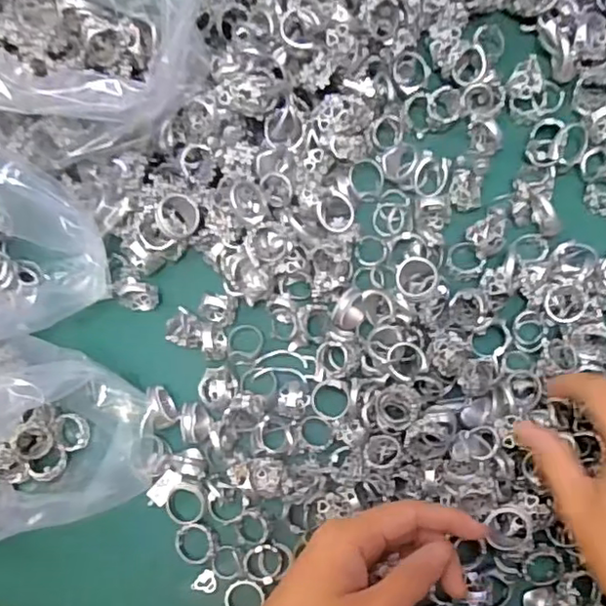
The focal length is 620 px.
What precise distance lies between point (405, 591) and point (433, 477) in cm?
8.8

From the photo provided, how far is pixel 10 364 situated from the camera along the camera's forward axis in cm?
37.4

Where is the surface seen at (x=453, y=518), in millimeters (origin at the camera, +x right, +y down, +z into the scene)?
(71, 102, 276)

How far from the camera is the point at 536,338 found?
1.233 ft

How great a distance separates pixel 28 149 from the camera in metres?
0.380

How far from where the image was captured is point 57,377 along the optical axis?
0.330 m

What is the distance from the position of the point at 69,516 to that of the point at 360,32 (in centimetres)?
32.3

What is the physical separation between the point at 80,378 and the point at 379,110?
24.3 centimetres

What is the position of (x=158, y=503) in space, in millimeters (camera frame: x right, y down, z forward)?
(-87, 121, 358)

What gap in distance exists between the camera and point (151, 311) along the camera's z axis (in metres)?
0.399

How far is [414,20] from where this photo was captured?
0.430m

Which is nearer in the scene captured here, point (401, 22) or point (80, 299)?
point (80, 299)

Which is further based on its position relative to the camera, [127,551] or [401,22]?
[401,22]

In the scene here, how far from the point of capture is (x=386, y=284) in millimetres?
388

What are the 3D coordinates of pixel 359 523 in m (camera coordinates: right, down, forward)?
(0.025, 0.098, 0.260)

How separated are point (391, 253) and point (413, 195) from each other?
0.040m

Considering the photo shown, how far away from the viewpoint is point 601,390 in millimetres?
277

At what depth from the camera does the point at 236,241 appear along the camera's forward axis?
0.388 meters

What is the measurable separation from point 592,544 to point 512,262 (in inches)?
6.85

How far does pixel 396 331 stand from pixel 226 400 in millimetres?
106
